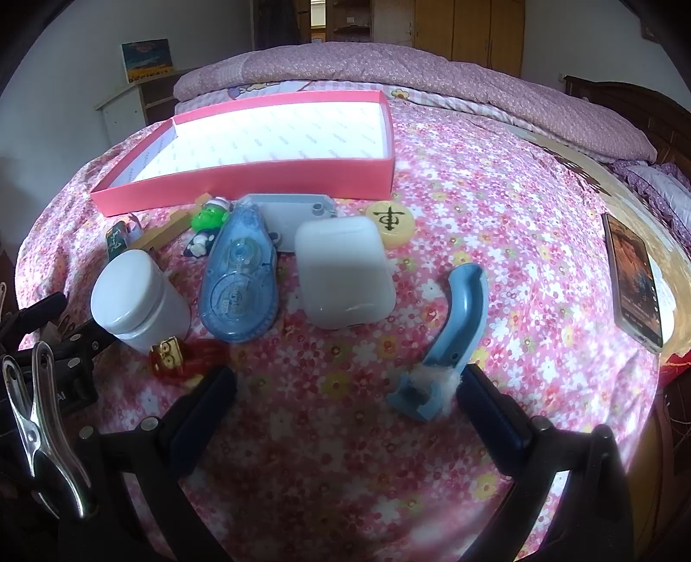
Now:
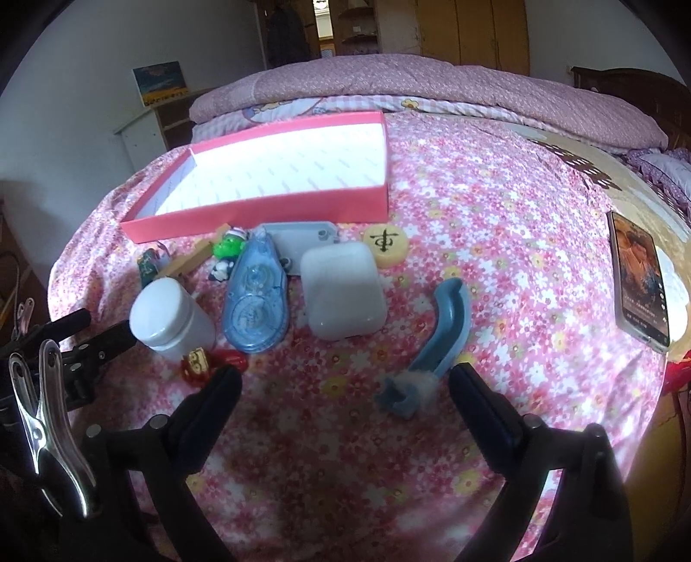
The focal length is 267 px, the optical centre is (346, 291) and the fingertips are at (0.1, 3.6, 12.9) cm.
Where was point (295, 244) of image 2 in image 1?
[285, 218]
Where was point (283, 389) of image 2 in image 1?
[274, 387]
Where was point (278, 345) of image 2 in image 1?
[266, 334]
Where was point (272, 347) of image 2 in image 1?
[258, 336]
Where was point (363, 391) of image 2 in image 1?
[370, 390]
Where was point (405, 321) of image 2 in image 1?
[414, 309]
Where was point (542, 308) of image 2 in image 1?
[550, 301]
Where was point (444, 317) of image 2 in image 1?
[458, 306]
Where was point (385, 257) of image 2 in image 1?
[392, 236]
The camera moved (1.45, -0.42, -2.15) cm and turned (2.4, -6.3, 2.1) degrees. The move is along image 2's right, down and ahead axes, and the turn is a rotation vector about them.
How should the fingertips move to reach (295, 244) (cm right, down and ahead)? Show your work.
In image 1: (285, 218)
Lens distortion: small
Corrected for the turn = (285, 218) rotated by (-2.4, 6.3, -2.1) degrees = (313, 233)
Parallax in x = 313 − 295 = 18 px
Pixels from centre = 313 − 346 = -33 px
Depth = (focal length × move right − pixels from centre × move ahead) ÷ parallax = (267 × 1.45 − (-33) × (-2.15)) ÷ 18 = (387.15 − 70.95) ÷ 18 = 316.2 ÷ 18 = 17.6 cm
Right of the camera ≈ -3.5 cm
Down from the camera ≈ -3.2 cm
From the fingertips = (right, down, depth) − fingertips = (-3.5, -3.2, 17.6) − (0.1, 3.6, 12.9) = (-3.6, -6.8, 4.7) cm
Would the fingertips close on that exact spot? no
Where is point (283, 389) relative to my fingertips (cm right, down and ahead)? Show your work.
In image 1: (274, 387)
Lens distortion: small
Corrected for the turn = (274, 387) rotated by (-2.4, 6.3, -2.1) degrees = (308, 400)
Parallax in x = 308 − 283 = 25 px
Pixels from centre = 308 − 346 = -38 px
Depth = (focal length × move right − pixels from centre × move ahead) ÷ parallax = (267 × 1.45 − (-38) × (-2.15)) ÷ 25 = (387.15 − 81.7) ÷ 25 = 305.45 ÷ 25 = 12.2 cm
Right of the camera ≈ -3.1 cm
Down from the camera ≈ 4.8 cm
From the fingertips = (right, down, depth) − fingertips = (-3.1, 4.8, 12.2) − (0.1, 3.6, 12.9) = (-3.2, 1.2, -0.7) cm
Would the fingertips close on that exact spot? maybe
